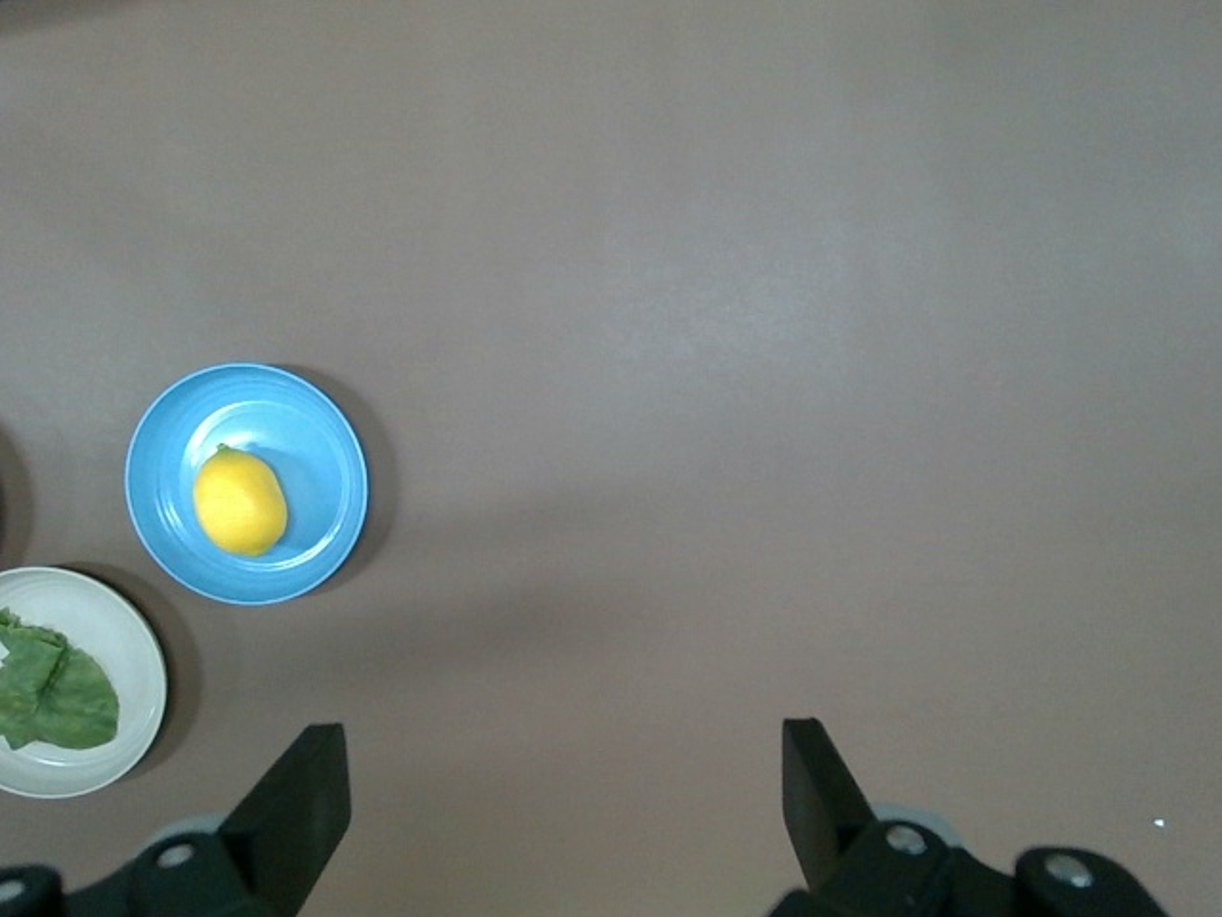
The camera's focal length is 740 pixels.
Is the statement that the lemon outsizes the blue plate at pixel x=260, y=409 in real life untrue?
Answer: yes
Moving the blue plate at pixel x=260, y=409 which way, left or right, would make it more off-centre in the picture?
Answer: left
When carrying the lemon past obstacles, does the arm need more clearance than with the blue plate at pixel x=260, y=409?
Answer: no
